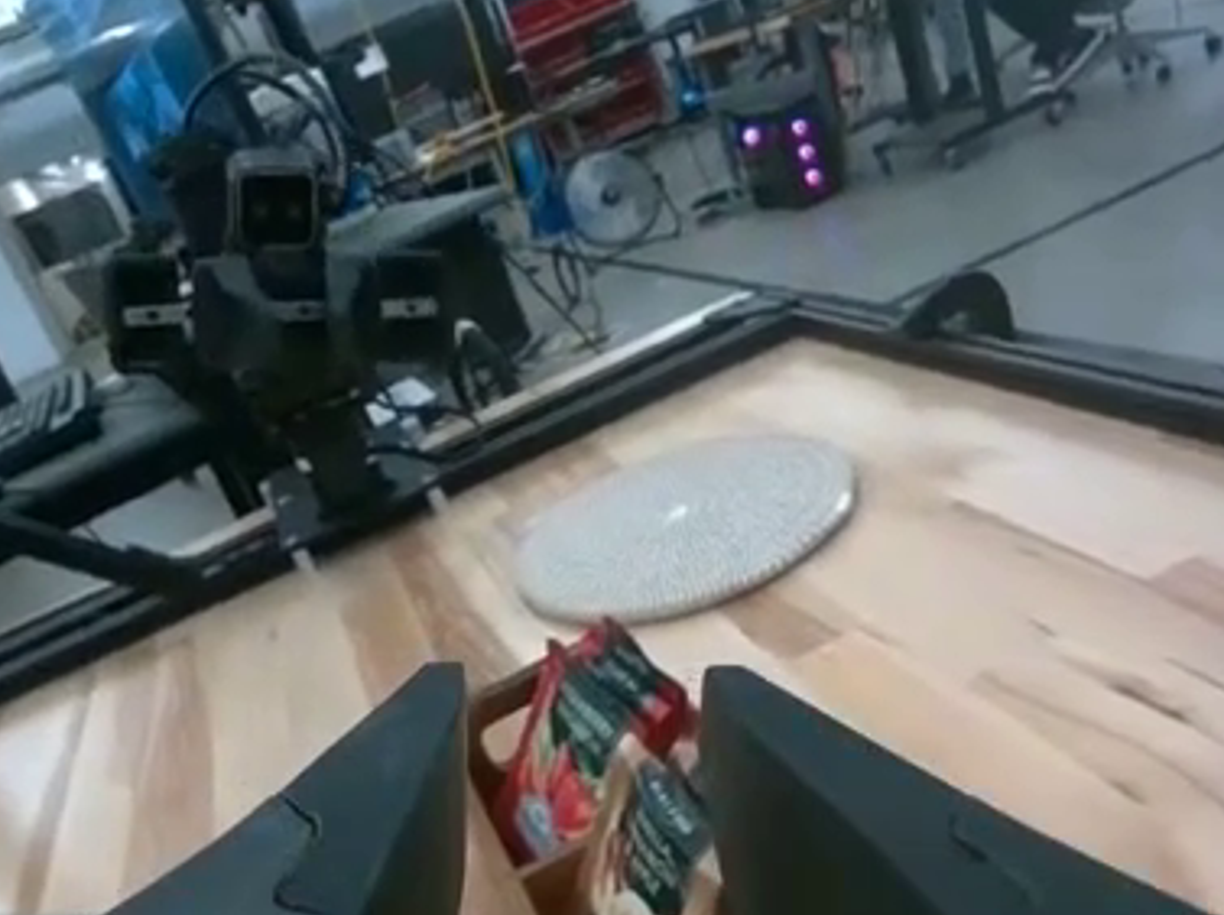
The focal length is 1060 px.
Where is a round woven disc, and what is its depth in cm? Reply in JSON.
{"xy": [715, 514], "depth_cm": 57.9}
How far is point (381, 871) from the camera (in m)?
0.065
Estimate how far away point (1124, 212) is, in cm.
331.2
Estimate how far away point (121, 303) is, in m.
0.550
